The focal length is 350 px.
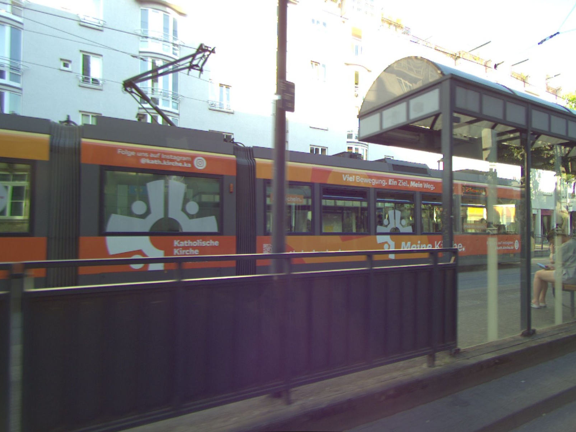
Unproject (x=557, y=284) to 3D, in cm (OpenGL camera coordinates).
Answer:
(330, -81, -419)

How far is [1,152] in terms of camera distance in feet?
19.9

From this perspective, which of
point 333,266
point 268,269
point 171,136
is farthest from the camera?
point 333,266

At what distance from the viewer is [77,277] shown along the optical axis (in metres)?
6.51

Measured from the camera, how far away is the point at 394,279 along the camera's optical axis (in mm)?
9080

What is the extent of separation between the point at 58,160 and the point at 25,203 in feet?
2.87

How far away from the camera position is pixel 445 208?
10.5 ft

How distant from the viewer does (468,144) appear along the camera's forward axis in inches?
216

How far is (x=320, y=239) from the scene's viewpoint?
29.2ft

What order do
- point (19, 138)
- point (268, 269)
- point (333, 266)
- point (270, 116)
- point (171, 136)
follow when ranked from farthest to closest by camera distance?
point (333, 266) > point (268, 269) > point (171, 136) > point (19, 138) > point (270, 116)

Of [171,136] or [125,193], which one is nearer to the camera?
[125,193]

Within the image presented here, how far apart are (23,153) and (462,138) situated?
720 centimetres

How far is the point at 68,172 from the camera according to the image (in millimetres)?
6576

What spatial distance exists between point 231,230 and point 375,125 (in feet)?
15.0

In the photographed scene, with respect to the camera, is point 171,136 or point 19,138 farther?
point 171,136

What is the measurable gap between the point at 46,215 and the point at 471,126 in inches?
288

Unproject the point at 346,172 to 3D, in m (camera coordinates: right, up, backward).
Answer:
(1.55, 1.09, -9.35)

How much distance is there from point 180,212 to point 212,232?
0.76 metres

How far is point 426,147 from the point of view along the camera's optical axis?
5.05 metres

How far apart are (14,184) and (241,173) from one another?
159 inches

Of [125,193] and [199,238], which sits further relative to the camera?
[199,238]

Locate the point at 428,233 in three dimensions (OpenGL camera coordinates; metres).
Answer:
(4.34, -0.52, -10.71)

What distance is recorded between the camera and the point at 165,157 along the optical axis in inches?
287
